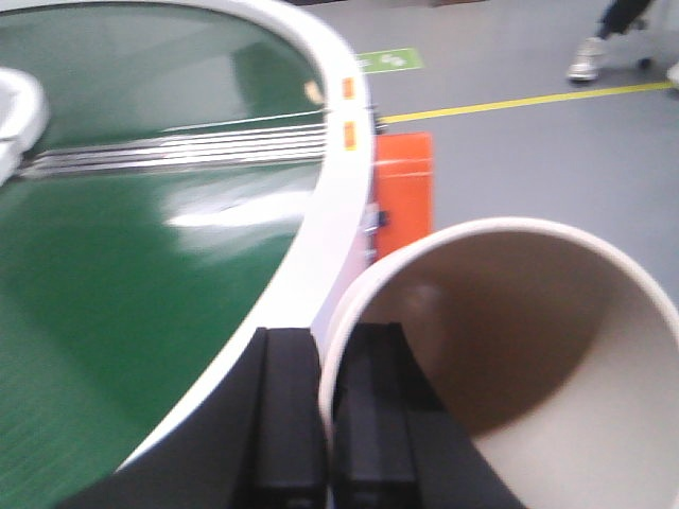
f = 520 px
Any idea how far the surface at <357, 178> is from the surface at <254, 206>, in m? 0.149 metres
What is the distance between the camera and the surface at <295, 372>, in m? 0.098 metres
Quick one: depth of the surface at <262, 485>, in m? 0.074 metres
From this vantage point, how far off is the surface at <357, 178>, in m? 0.632 metres
So how far away from us is the surface at <220, 279> in this picture, in m? 0.589 metres
Is the camera closer to the surface at <132, 92> than to the surface at <254, 206>? Answer yes or no. No
